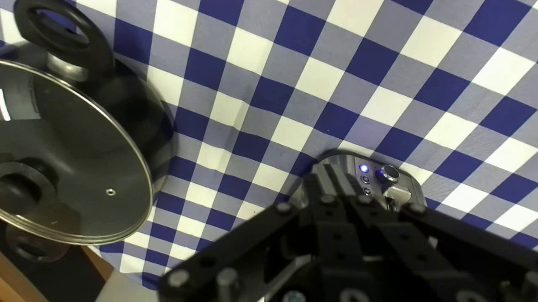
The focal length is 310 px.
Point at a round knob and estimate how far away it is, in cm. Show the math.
Pixel: (387, 174)
Edges: (375, 173), (399, 174)
Apparent size = sqrt((399 - 375)^2 + (174 - 173)^2) = 24 px
Real size: about 2.9 cm
Distance from the camera = focal length * real size / apparent size = 310 * 2.9 / 24 = 37.5 cm
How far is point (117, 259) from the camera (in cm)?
63.7
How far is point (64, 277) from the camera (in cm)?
87.8
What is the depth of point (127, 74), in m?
0.361
